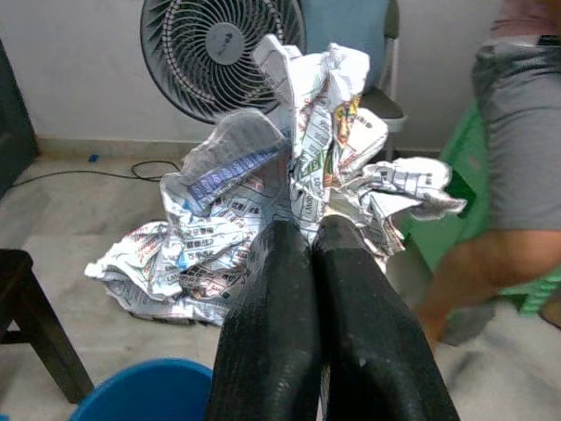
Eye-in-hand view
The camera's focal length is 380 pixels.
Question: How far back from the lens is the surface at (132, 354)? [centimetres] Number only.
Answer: 85.2

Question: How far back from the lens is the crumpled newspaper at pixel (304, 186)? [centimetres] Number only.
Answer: 9.2

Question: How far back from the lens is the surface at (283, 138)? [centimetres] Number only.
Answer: 10.4

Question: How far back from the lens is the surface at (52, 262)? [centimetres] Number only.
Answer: 100.5

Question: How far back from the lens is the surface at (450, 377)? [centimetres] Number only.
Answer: 87.5

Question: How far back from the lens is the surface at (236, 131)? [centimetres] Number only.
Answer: 11.9

